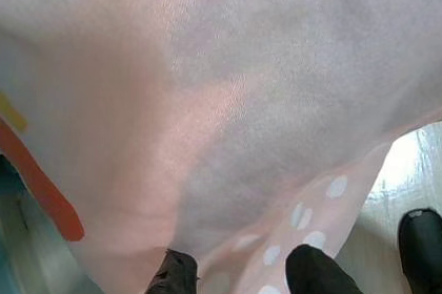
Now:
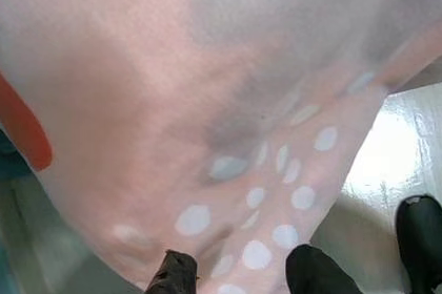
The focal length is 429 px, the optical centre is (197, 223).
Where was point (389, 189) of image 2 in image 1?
[392, 202]
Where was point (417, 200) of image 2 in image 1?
[419, 213]
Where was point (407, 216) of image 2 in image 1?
[409, 230]
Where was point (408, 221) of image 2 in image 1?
[410, 234]
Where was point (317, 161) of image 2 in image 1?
[328, 207]
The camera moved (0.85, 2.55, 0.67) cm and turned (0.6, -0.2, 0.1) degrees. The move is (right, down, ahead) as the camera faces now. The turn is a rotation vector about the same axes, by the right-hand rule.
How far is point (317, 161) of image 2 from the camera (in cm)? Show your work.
Same point in image 1: (328, 207)
Lens distortion: small
Without the rotation = (328, 207) rotated by (-0.6, 0.2, -0.1) degrees = (330, 211)
Disparity in y = 211 - 161 = 50 px
Pixels from centre = 211 - 223 = -12 px
Depth = (focal length * move down - pixels from centre * move ahead) / disparity = (429 * 2.55 - (-12) * 0.67) / 50 = (1093.95 - (-8.04)) / 50 = 1101.99 / 50 = 22.0 cm
